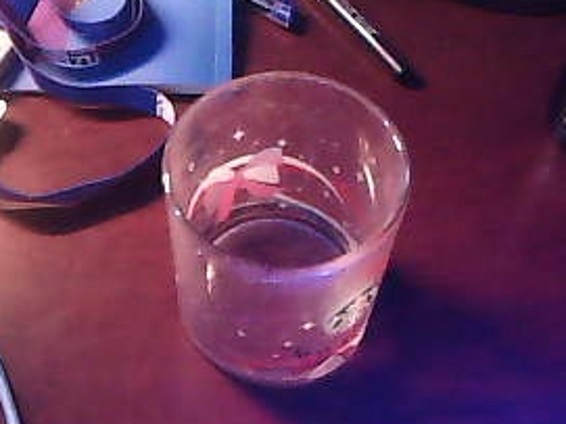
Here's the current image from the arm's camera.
In this photo, does the surface at x=24, y=157 lie less than 10 inches from the point the shot was taken from? (Y/N) Answer: N.
what is distance of the surface at x=38, y=65 to the camera
Give it in inches. Roughly is fine. Answer: The camera is 16 inches from the surface at x=38, y=65.
depth check: the surface at x=5, y=42 vs the surface at x=230, y=86, which is farther Answer: I think the surface at x=5, y=42.
What is the depth value of the surface at x=556, y=161? Give it in inches. Roughly is fine. Answer: 17 inches.
What's the camera's distance to the surface at x=97, y=21? Give it in inches. Roughly is fine. Answer: Close to 17 inches.
What depth would a depth sensor at the camera report for the surface at x=166, y=109? Give it in inches. Roughly is fine. Answer: The camera is 16 inches from the surface at x=166, y=109.
